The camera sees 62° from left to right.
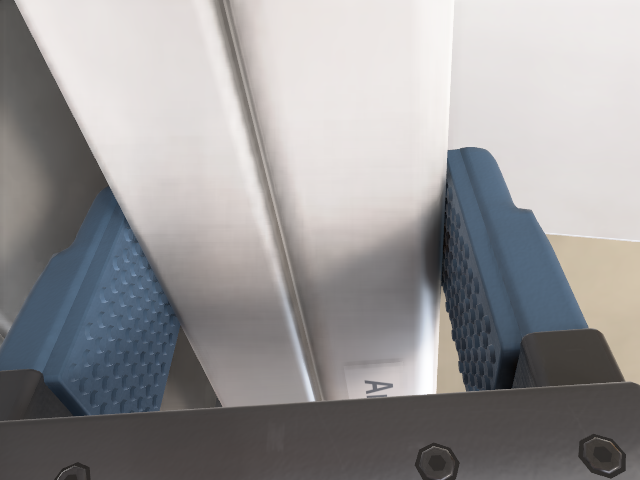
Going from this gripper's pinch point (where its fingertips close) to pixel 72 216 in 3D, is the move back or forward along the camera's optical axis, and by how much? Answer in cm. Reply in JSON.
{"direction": "forward", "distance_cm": 3.8}

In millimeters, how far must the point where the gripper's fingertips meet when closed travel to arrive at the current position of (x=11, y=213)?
77

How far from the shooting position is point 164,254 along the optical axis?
0.115 metres

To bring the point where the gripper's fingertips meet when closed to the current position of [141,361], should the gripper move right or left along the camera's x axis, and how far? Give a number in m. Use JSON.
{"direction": "left", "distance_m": 0.033}

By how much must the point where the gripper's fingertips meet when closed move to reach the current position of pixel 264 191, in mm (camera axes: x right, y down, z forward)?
(-6, -7, -25)

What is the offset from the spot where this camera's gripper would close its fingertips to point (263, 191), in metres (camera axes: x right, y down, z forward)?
(-0.007, -0.007, -0.025)

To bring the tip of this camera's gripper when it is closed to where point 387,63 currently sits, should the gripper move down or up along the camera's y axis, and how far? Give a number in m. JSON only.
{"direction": "up", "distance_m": 0.025}

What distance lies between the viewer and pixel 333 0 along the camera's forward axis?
7.8 centimetres

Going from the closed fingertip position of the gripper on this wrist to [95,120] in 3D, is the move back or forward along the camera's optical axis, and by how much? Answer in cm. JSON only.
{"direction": "back", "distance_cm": 3.9}

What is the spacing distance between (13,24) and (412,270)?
12.9 cm

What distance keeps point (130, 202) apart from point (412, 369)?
0.087 meters

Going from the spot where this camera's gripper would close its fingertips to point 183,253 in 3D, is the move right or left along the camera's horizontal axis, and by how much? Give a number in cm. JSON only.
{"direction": "left", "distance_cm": 2.5}

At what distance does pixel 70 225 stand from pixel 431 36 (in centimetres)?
13.1

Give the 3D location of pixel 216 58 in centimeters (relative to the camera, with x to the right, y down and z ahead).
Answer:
(-1.7, -2.9, 8.5)

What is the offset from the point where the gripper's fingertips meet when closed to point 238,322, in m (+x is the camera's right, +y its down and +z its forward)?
(-0.016, 0.024, 0.000)

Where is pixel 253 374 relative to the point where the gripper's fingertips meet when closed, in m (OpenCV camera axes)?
(-0.014, 0.041, 0.017)

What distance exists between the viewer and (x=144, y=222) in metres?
0.109

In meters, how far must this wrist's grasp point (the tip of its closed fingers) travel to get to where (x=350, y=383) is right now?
0.050

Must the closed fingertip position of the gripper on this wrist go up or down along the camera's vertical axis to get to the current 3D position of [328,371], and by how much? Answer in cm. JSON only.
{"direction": "down", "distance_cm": 4.0}

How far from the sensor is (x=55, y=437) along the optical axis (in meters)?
0.068
